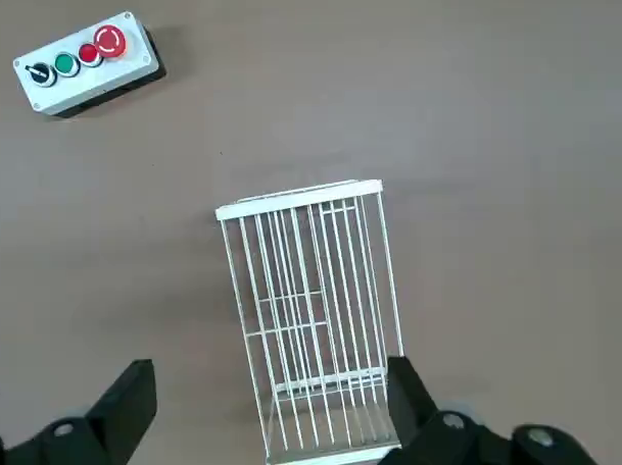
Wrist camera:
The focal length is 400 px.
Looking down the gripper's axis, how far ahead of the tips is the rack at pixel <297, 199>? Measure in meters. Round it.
0.27m
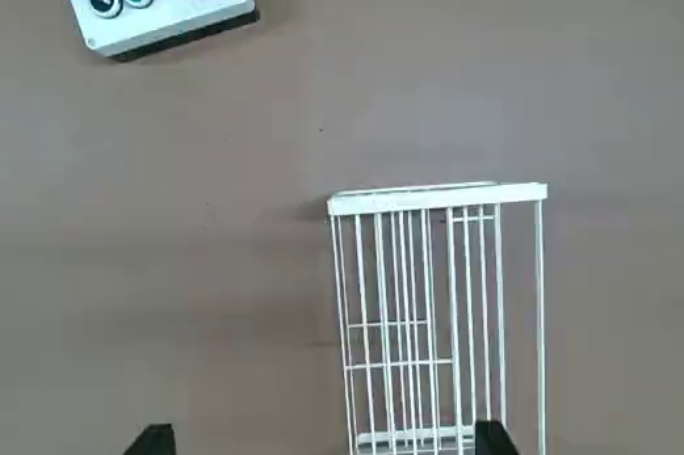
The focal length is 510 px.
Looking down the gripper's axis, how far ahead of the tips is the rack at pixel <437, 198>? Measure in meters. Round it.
0.27m
